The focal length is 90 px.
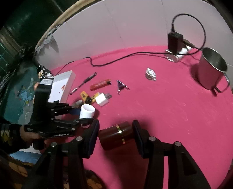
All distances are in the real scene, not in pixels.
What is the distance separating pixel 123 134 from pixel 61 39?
20.90 inches

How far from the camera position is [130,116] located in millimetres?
226

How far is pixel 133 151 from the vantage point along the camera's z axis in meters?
0.184

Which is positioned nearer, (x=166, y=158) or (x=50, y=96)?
(x=166, y=158)

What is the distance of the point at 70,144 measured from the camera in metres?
0.065

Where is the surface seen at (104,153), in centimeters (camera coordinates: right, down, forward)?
(-3.1, 15.1, 20.9)

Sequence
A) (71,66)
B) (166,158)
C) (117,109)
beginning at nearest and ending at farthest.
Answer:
(166,158) < (117,109) < (71,66)

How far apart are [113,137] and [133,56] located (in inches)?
12.06

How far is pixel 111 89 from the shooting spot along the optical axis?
0.287m

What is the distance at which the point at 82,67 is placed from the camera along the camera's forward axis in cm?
42.5

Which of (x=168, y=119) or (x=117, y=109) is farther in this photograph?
(x=117, y=109)

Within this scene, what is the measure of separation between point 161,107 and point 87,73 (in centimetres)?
32.7

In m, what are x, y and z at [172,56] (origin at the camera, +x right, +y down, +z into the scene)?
(0.187, -0.135, 0.228)

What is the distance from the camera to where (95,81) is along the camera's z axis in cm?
33.4

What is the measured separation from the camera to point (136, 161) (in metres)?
0.169

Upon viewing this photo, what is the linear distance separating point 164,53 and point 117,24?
0.207 meters

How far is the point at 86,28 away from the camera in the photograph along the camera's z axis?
0.289 metres
